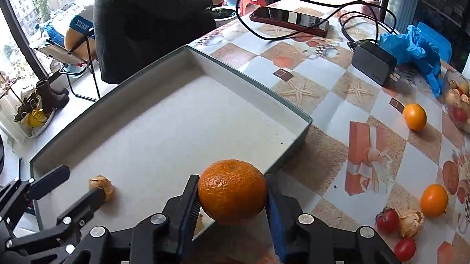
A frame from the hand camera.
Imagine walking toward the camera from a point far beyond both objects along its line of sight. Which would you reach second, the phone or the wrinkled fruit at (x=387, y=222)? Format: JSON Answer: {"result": "the wrinkled fruit"}
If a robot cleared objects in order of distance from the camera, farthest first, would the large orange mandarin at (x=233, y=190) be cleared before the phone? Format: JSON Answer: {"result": "no"}
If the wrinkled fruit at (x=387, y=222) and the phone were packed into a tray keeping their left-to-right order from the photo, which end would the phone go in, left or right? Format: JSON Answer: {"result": "left"}
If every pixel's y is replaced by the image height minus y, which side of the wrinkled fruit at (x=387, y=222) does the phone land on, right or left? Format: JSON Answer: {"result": "left"}
